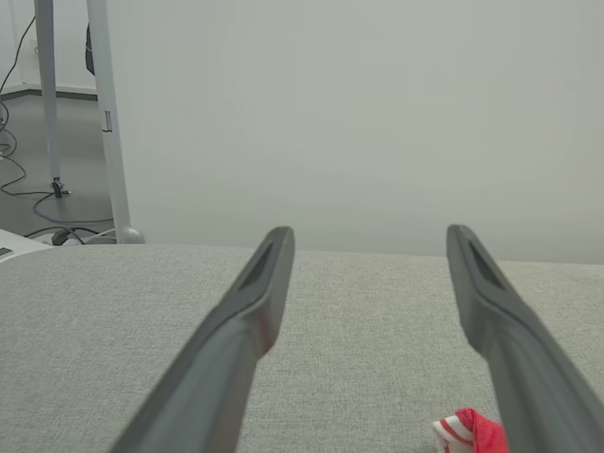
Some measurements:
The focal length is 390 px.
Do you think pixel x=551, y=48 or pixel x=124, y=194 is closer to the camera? Pixel x=551, y=48.
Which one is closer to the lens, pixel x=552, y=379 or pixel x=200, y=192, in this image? Pixel x=552, y=379.
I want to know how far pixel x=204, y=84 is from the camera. 580mm.
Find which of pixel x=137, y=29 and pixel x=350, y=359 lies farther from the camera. Pixel x=137, y=29.
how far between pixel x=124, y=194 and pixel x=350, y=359 524mm.
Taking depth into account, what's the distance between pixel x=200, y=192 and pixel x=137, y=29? 251mm.
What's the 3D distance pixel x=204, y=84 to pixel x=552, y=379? 600mm.
